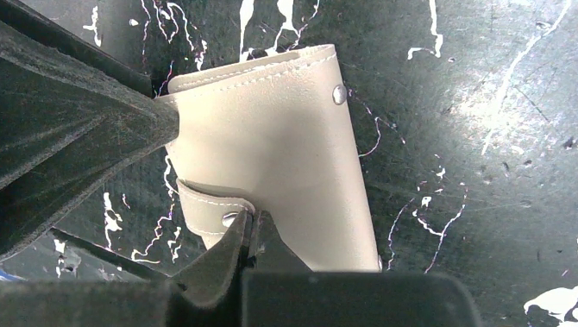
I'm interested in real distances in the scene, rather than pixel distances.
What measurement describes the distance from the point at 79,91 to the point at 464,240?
0.489 ft

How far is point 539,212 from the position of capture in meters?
0.14

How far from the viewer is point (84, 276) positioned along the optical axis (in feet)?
0.80

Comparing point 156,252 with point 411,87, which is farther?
point 156,252

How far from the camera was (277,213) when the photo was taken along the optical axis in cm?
14.8

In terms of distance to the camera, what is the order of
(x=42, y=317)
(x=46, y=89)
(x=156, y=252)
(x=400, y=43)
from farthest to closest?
(x=156, y=252)
(x=400, y=43)
(x=46, y=89)
(x=42, y=317)

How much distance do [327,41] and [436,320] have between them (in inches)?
4.55

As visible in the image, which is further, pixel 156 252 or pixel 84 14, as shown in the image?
pixel 156 252

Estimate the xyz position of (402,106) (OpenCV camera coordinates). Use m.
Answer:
(0.040, -0.020, 0.136)

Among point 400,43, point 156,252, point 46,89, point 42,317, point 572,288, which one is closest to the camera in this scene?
point 42,317

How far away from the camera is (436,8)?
11.9 cm

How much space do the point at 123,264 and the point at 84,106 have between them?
0.15 m

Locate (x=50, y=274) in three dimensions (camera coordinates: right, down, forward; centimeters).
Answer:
(-17.2, 8.0, 25.7)

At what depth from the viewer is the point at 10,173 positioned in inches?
3.68

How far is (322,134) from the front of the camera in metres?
0.13

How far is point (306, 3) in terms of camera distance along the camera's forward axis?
0.422 ft

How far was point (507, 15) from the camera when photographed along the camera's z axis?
0.12 meters

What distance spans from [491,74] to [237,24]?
3.47 inches

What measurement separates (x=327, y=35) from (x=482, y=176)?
0.250 feet

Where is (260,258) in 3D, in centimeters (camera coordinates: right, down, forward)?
(-0.7, 2.3, 9.1)

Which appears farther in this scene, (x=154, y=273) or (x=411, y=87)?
(x=154, y=273)

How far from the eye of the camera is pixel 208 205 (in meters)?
0.15

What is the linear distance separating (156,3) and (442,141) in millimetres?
119
